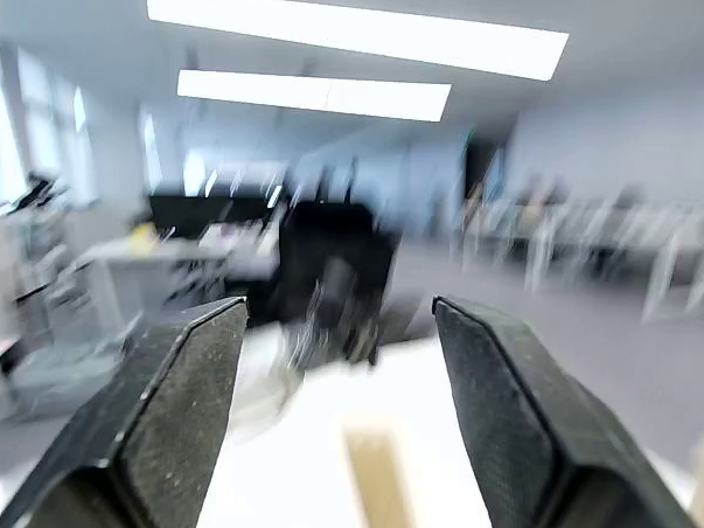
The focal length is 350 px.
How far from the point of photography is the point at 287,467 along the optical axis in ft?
1.471

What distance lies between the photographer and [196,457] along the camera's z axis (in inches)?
2.66

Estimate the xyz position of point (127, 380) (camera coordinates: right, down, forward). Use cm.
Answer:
(-3.8, 2.0, 5.8)

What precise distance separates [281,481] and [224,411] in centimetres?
41.7

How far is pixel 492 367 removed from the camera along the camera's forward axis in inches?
2.65

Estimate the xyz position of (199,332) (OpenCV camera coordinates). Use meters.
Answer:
(-0.032, 0.014, 0.072)

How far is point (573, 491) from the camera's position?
0.165 feet

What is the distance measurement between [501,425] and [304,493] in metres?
0.429

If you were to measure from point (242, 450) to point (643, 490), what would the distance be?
53.2 centimetres

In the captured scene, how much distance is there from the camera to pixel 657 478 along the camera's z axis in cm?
4.6

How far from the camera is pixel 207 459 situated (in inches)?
2.85

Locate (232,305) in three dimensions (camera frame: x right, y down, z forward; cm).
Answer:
(-3.2, 1.1, 9.4)

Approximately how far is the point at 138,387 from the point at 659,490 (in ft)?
0.252

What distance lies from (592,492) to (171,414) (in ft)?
0.219

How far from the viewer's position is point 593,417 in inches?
2.15

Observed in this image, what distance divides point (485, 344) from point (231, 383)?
0.207ft

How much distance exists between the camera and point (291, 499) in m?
0.400

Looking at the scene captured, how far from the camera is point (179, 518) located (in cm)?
6.0
